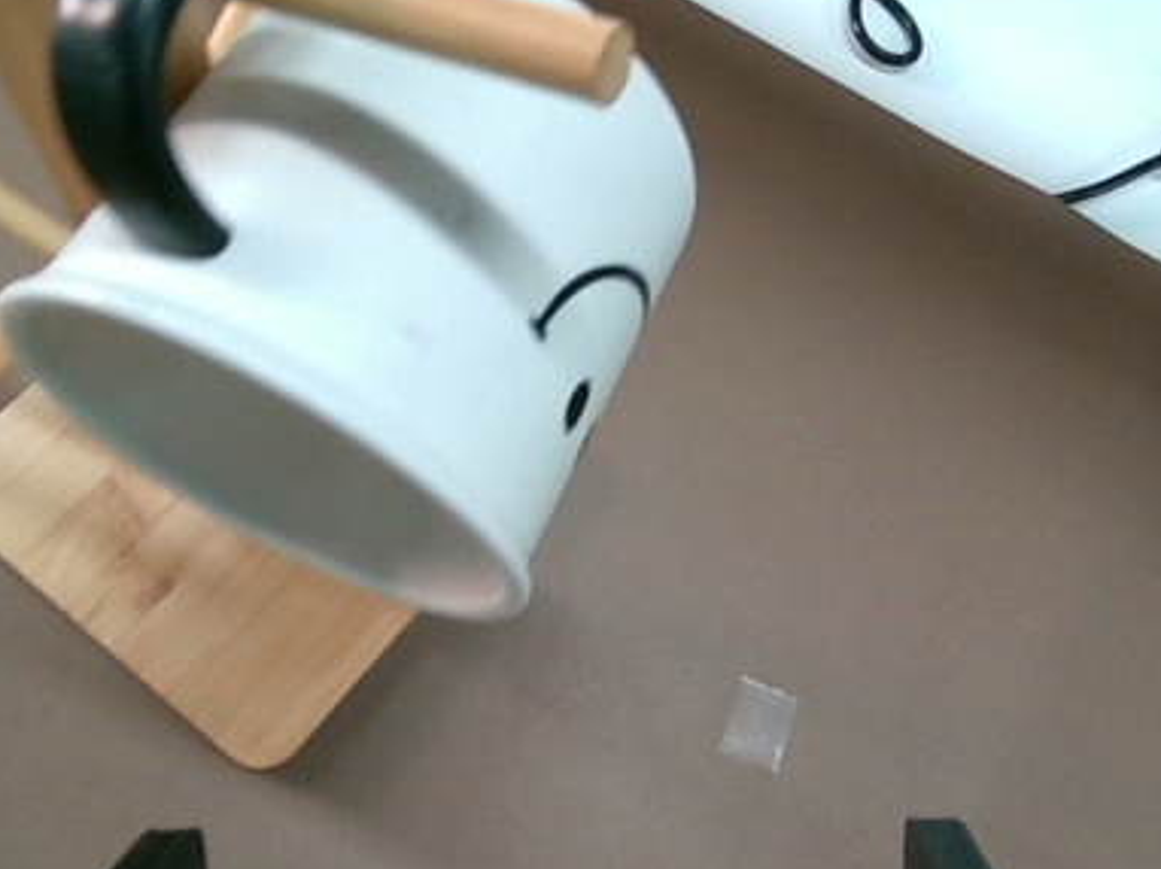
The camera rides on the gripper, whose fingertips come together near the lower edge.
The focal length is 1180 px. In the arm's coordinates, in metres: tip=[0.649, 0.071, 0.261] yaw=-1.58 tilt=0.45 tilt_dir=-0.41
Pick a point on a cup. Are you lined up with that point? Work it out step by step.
Cup: at (372, 347)
Where the gripper would land: (473, 819)
Gap right in the picture ≈ -0.029 m
Gap up in the picture ≈ 0.066 m
Picture right, in the arm's axes = (cos(yaw), sin(yaw)) = (cos(-1.58), sin(-1.58)) = (-0.009, -1.000)
Picture up, in the arm's axes = (-sin(yaw), cos(yaw)) = (1.000, -0.009)
Move = gap right × picture right + gap up × picture up = -0.029 × (-0.009, -1.000) + 0.066 × (1.000, -0.009) = (0.066, 0.028) m
New position = tip + move = (0.649, 0.071) + (0.066, 0.028) = (0.715, 0.099) m
Distance to move = √(0.066² + 0.028²) = 0.072 m
Lined up (within 0.02 m)? 0.072 ≥ 0.02, so no
